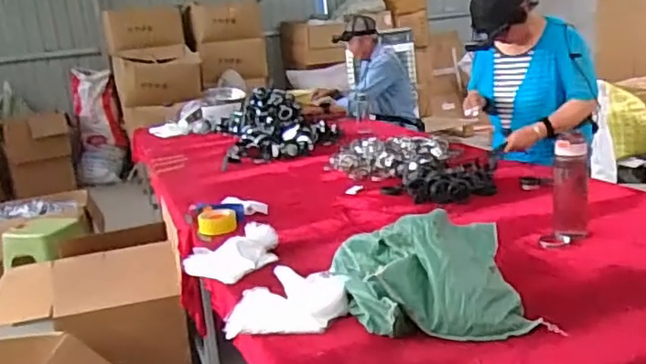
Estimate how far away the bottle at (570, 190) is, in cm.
149.0
